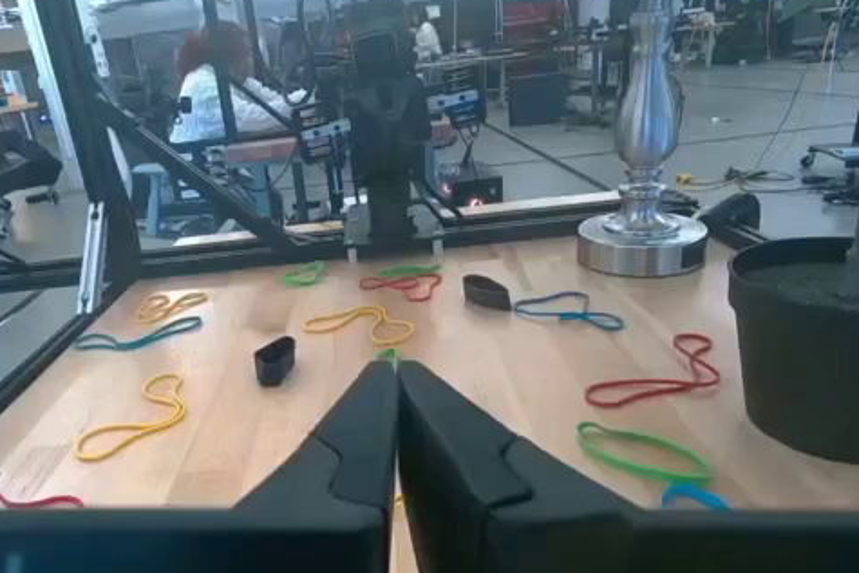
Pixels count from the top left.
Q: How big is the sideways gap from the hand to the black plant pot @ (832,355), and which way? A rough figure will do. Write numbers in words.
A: Two hundred thirty-eight millimetres right.
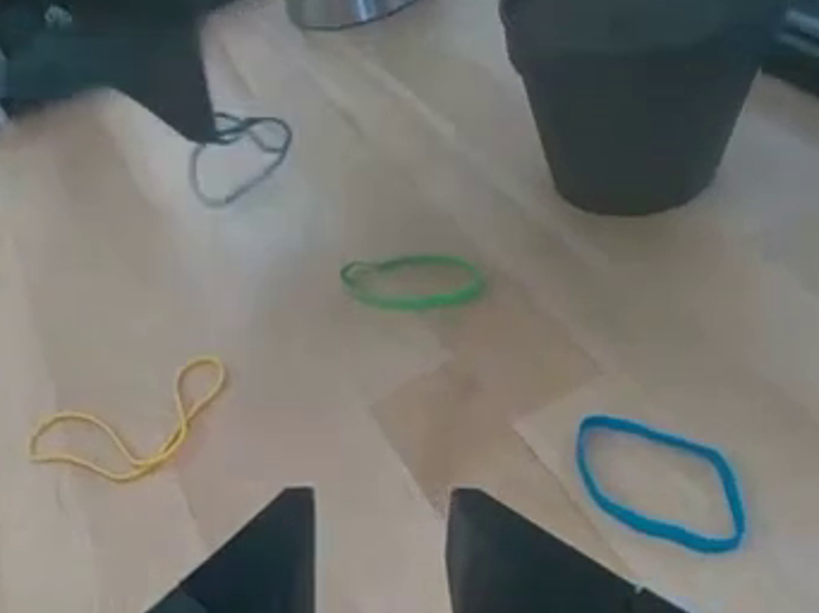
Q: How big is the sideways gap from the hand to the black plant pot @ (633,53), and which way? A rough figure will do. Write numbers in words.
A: One hundred twenty millimetres right.
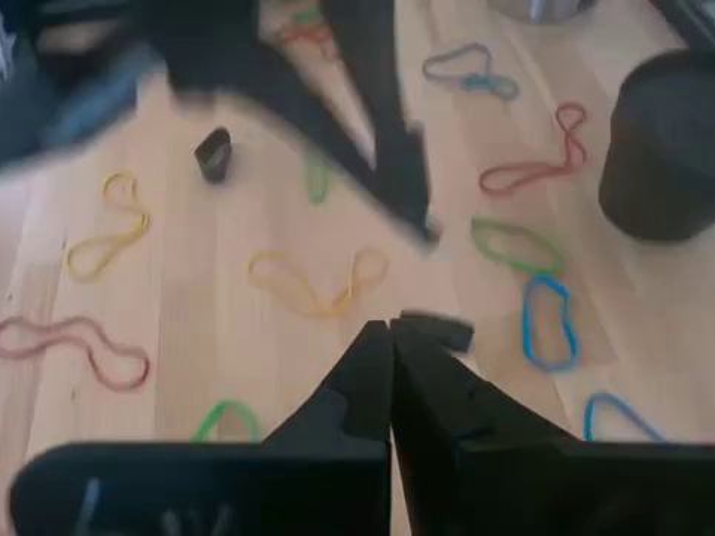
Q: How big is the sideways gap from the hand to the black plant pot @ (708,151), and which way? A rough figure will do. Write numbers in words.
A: Two hundred thirty-three millimetres right.
